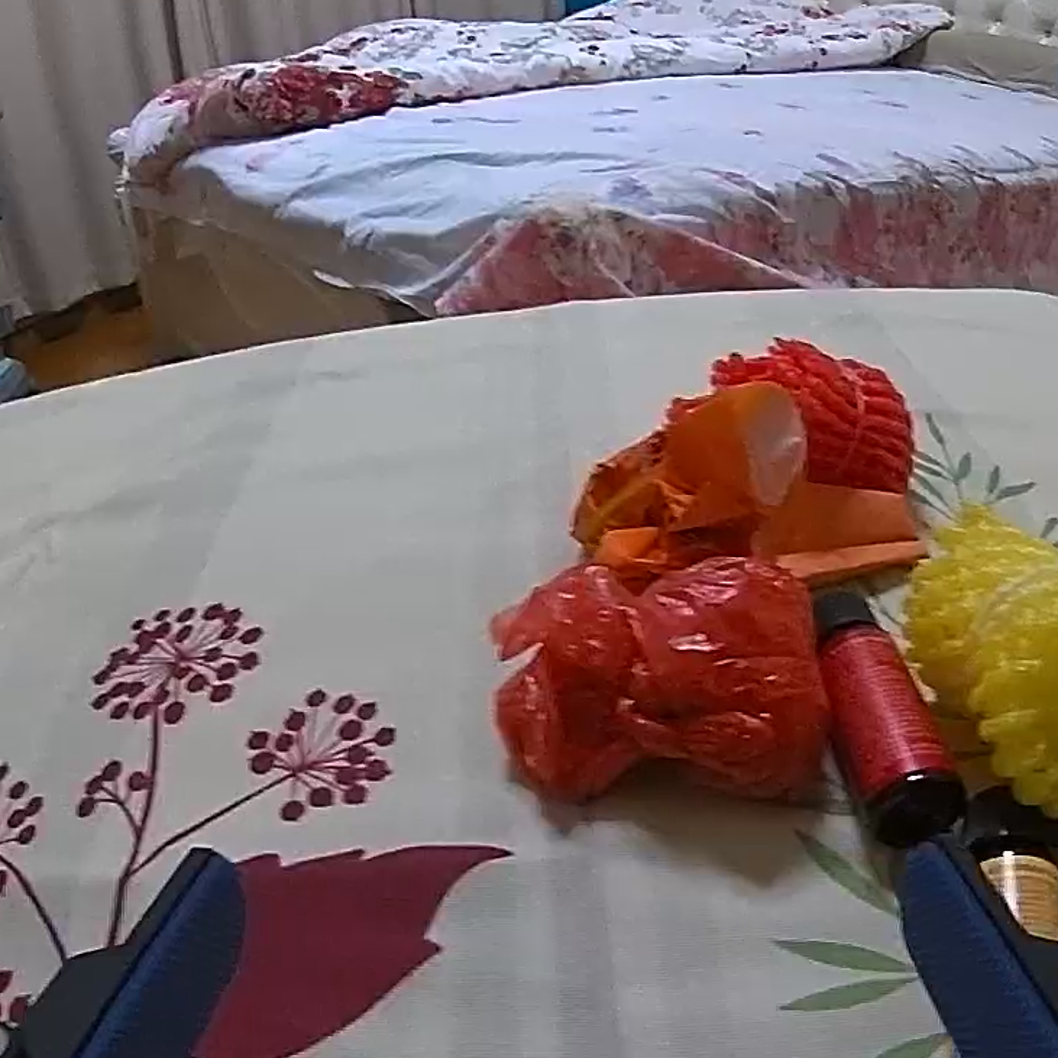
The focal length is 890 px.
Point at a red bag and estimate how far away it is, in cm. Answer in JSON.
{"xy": [699, 669], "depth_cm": 18.4}
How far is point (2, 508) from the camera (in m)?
0.340
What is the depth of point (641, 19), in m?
1.995
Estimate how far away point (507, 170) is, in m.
0.743
